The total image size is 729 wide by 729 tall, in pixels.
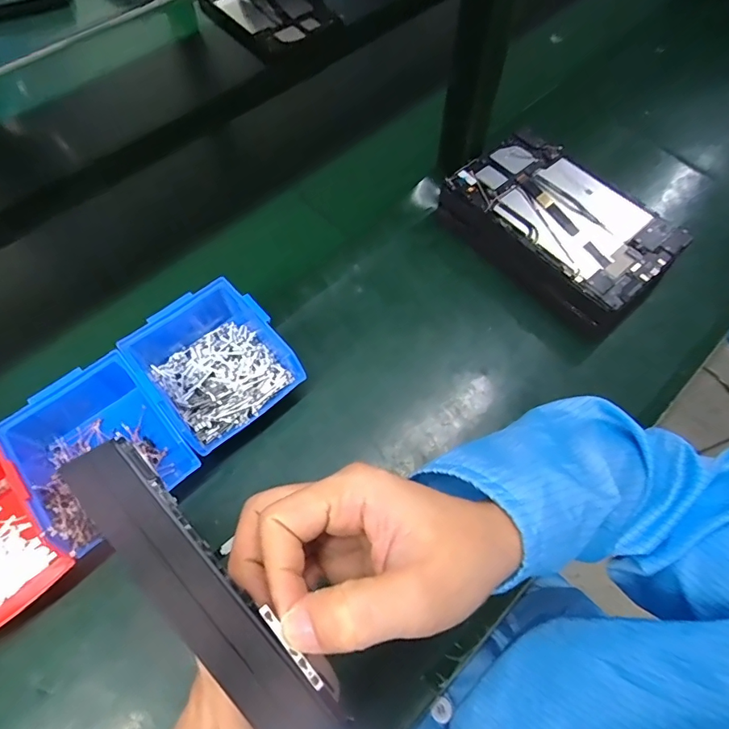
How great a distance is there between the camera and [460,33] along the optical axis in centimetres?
45.9

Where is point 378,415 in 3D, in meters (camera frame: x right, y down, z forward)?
(0.014, 0.052, 0.470)

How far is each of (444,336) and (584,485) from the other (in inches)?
9.92

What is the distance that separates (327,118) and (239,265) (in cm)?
26.7

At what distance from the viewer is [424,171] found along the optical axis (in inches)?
24.18

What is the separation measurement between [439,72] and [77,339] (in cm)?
55.8

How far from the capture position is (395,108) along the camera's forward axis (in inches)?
23.18

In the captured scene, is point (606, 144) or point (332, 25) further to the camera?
point (332, 25)

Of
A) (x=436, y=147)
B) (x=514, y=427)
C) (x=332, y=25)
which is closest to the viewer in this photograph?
(x=514, y=427)

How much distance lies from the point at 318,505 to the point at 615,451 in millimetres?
235

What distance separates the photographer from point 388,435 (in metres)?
0.46

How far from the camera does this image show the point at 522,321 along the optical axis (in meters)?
0.52

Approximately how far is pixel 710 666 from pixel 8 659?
50.4 centimetres

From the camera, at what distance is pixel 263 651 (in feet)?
0.58

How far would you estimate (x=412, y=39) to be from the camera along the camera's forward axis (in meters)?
0.52

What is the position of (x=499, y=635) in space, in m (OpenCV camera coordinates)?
(0.139, 0.278, 0.471)

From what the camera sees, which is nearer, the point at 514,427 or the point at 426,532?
the point at 426,532

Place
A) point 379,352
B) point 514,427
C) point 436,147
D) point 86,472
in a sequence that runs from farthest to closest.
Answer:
1. point 436,147
2. point 379,352
3. point 514,427
4. point 86,472

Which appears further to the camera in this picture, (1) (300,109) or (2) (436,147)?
(1) (300,109)

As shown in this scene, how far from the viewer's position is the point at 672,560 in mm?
316

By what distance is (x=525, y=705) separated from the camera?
357 millimetres

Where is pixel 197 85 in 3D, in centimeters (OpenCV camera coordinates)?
(-35.9, -60.3, 98.9)

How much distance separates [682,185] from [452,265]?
322 millimetres
